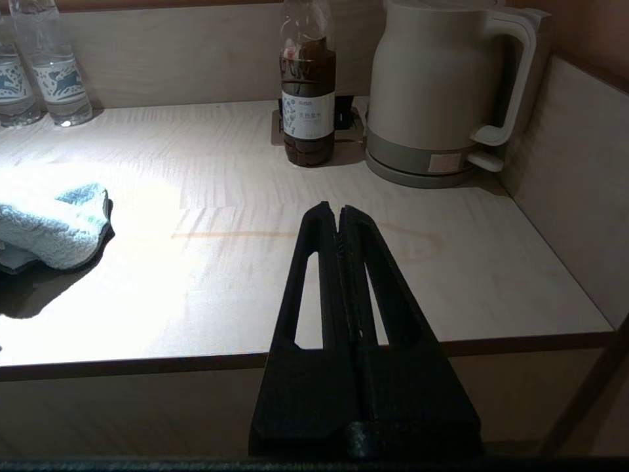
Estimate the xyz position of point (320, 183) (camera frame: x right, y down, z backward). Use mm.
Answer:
(6, -64, -517)

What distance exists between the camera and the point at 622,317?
0.342m

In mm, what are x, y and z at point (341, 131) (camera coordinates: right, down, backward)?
(40, -155, -626)

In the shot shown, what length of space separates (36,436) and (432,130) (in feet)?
1.600

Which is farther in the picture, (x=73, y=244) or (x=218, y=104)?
(x=218, y=104)

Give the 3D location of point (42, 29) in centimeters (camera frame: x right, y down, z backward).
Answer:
(-38.8, -29.4, -59.3)

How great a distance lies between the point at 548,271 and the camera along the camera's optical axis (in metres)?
0.400

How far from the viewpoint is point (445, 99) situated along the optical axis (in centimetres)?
44.0

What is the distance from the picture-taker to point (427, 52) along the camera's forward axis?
422 mm

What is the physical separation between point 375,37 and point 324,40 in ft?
0.858

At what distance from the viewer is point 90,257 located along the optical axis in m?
0.405

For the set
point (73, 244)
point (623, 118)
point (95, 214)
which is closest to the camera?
point (623, 118)

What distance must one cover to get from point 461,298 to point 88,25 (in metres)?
0.668

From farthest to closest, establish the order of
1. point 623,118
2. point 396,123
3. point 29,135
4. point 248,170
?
point 29,135
point 248,170
point 396,123
point 623,118

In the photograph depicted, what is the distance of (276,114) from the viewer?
0.684 meters

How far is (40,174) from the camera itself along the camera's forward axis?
0.548 m

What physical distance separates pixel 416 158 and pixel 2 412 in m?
0.466

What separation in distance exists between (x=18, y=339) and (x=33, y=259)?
78 millimetres

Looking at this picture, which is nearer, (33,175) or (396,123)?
(396,123)

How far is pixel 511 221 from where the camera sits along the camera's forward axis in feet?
1.494

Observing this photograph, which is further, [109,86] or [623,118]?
[109,86]

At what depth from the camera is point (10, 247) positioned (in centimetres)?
36.3

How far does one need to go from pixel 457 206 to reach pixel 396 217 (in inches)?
2.84
